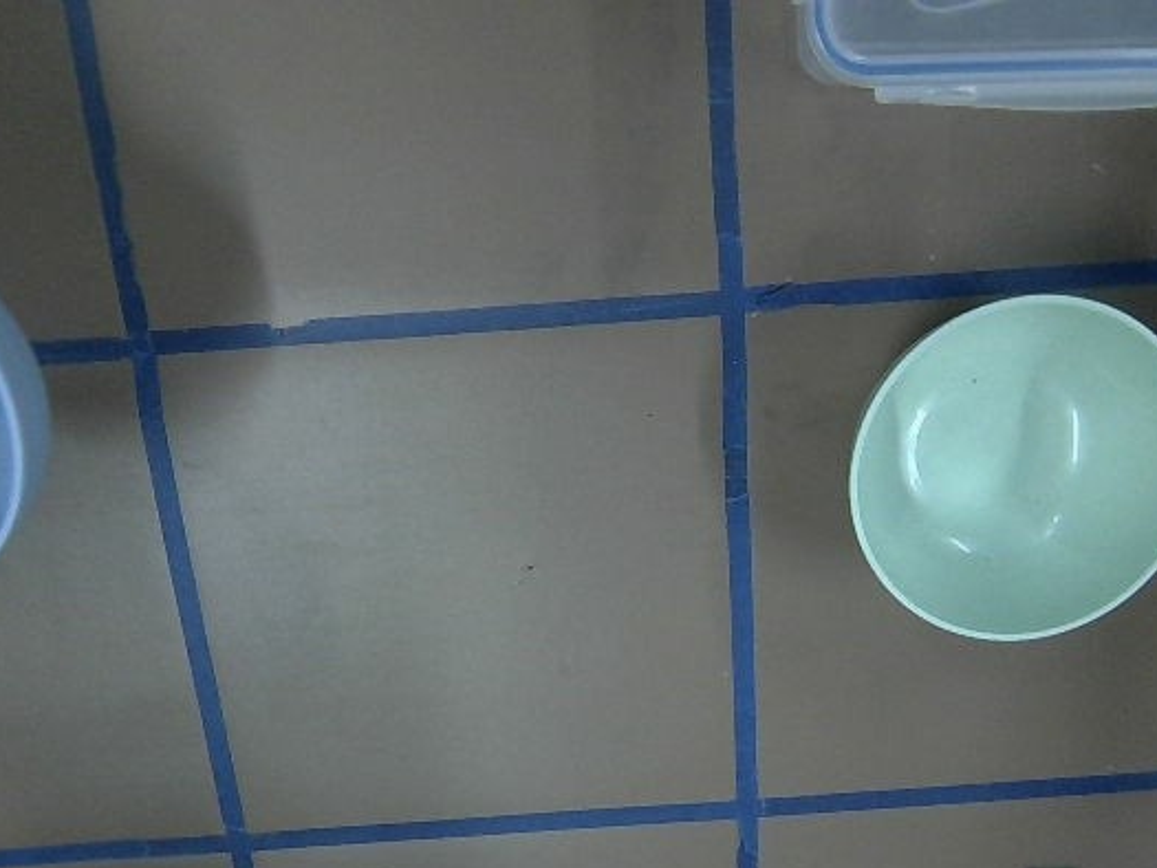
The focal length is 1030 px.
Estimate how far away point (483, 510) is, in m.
0.447
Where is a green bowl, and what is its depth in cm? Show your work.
Position in the image: (1028, 463)
Edges: (946, 326), (1108, 609)
Apparent size = √((1108 - 946)² + (609 - 326)²) = 326 px
Actual size ≈ 13.0 cm
Depth = focal length × actual size / apparent size = 1030 × 13.0 / 326 = 41.1 cm
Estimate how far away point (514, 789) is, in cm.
48.8
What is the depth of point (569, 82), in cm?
39.7
